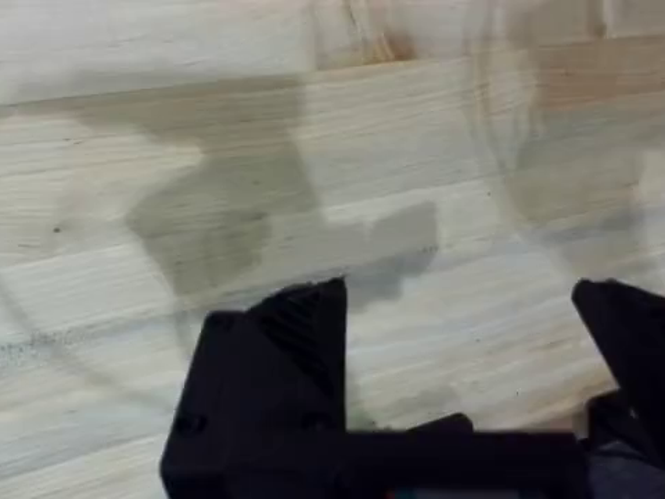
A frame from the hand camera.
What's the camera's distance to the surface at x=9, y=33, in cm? I'd say 28.8 cm.
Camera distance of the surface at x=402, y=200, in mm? The depth is 375 mm.
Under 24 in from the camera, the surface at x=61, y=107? yes
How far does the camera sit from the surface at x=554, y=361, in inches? Around 17.7 in.
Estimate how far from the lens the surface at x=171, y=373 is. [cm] It's 35.3 cm away.
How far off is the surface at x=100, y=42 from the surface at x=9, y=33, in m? It's about 0.046 m.
